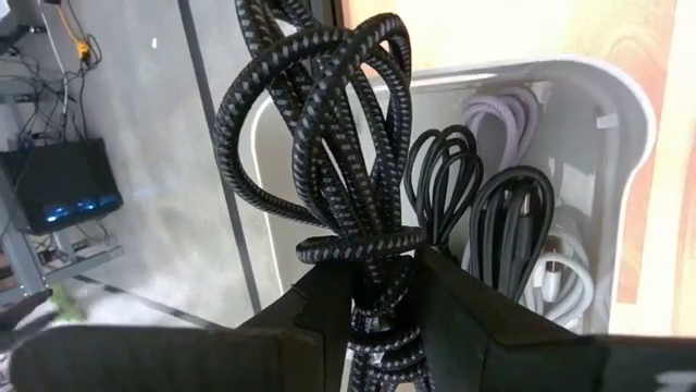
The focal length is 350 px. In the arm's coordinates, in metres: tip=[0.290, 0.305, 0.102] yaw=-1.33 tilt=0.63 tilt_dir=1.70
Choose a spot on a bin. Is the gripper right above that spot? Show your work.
Bin: pixel (624, 130)
Where the gripper would land: (452, 212)
Error right in the image ≈ 0.056 m
Error up in the image ≈ 0.036 m
Image right, in the arm's axes = (cos(yaw), sin(yaw)) = (cos(-1.33), sin(-1.33)) = (0.238, -0.971)
Image up, in the arm's axes = (-sin(yaw), cos(yaw)) = (0.971, 0.238)
Move = error right × image right + error up × image up = 0.056 × (0.238, -0.971) + 0.036 × (0.971, 0.238) = (0.048, -0.046) m
Target = tip + move = (0.290, 0.305) + (0.048, -0.046) = (0.338, 0.259) m
Length of the move = √(0.048² + (-0.046)²) = 0.066 m
Lined up (within 0.02 m)? 0.066 ≥ 0.02, so no
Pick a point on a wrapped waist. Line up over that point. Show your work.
Wrapped waist: pixel (364, 253)
Where the gripper would land: (452, 212)
Error right in the image ≈ 0.006 m, after correcting for the viewing angle (in raw pixels, the point is left of the landing spot)
Error up in the image ≈ 0.012 m, after correcting for the viewing angle (in raw pixels, the point is below the landing spot)
Image right, in the arm's axes = (cos(yaw), sin(yaw)) = (cos(-1.33), sin(-1.33)) = (0.238, -0.971)
Image up, in the arm's axes = (-sin(yaw), cos(yaw)) = (0.971, 0.238)
Move = error right × image right + error up × image up = 0.006 × (0.238, -0.971) + 0.012 × (0.971, 0.238) = (0.013, -0.003) m
Target = tip + move = (0.290, 0.305) + (0.013, -0.003) = (0.303, 0.302) m
Length of the move = √(0.013² + (-0.003)²) = 0.013 m
Lined up to begin with (within 0.02 m)? 0.013 < 0.02, so yes
